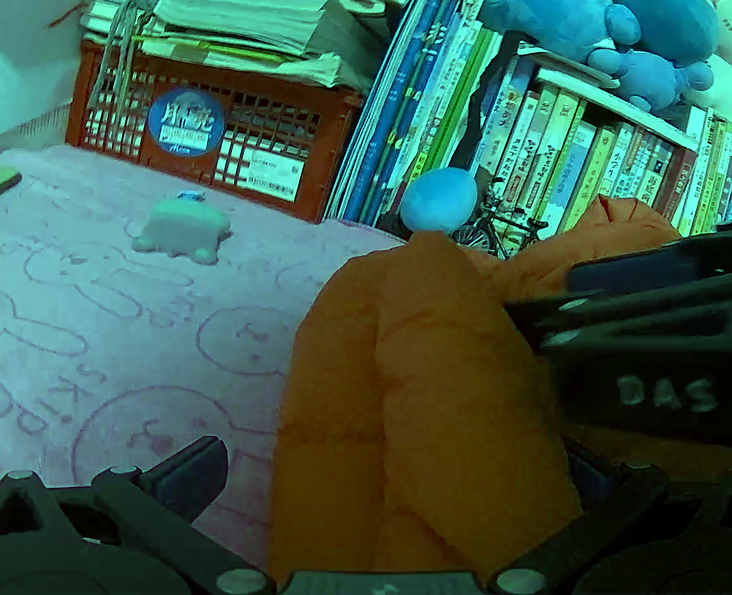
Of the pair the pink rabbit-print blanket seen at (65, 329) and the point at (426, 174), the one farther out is the point at (426, 174).
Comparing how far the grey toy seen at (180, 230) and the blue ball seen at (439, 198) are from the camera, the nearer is the grey toy.
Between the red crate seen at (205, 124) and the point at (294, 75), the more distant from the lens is the red crate seen at (205, 124).
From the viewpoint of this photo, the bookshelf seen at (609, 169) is 46 cm away.
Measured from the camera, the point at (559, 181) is 48 cm away.
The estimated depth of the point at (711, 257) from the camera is 12 cm.
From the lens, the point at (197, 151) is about 48 cm away.
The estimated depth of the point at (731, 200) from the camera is 45 cm.
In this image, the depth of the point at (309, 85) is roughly 43 cm.
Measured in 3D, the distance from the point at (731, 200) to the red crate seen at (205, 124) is 62 cm.
